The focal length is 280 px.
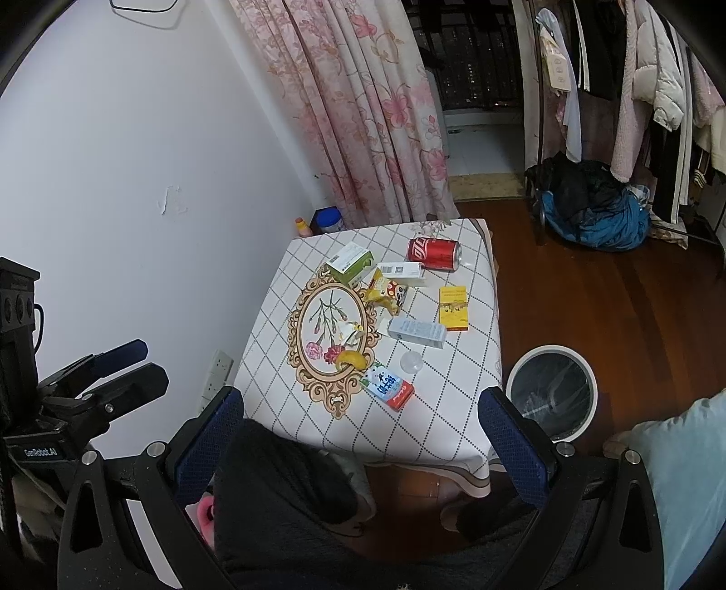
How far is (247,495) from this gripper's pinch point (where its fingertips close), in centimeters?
35.8

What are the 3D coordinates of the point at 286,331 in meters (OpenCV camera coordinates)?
(-0.178, 0.054, 0.634)

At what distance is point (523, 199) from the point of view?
49.36 inches

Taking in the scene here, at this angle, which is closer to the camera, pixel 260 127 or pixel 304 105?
pixel 304 105

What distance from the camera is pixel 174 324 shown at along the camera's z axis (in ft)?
2.303

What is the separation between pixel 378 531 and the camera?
25.40 inches

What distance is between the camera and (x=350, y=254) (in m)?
0.634

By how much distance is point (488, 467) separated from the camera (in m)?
0.374

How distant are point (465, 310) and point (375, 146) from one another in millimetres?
880

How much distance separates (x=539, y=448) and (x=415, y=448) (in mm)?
387

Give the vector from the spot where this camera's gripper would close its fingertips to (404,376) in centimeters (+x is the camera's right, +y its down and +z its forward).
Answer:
(7.5, 8.4, 35.7)

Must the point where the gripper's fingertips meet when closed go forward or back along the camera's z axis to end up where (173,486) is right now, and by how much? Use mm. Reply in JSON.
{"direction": "back", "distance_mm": 75}

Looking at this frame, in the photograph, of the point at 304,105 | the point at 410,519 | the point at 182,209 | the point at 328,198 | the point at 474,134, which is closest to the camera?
the point at 410,519

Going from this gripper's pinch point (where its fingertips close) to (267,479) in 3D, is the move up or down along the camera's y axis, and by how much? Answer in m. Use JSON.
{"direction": "down", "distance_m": 0.240}

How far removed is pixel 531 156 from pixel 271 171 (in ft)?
4.180

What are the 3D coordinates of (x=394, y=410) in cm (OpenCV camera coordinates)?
(5.4, 17.0, 44.5)

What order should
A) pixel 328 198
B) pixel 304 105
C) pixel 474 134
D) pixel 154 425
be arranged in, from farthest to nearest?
pixel 474 134, pixel 328 198, pixel 304 105, pixel 154 425

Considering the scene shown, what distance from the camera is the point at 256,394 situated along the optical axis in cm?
55.9

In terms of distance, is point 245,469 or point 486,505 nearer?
point 245,469

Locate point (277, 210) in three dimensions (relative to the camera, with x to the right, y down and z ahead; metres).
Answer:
(-0.398, -0.459, 1.213)

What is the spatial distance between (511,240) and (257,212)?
1135 mm

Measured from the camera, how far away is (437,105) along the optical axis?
4.488ft

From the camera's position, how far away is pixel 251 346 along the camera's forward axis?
0.640m

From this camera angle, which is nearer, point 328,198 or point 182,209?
point 182,209

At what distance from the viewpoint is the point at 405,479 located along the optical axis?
729mm

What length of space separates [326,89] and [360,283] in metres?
0.771

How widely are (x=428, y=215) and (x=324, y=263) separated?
2.706 feet
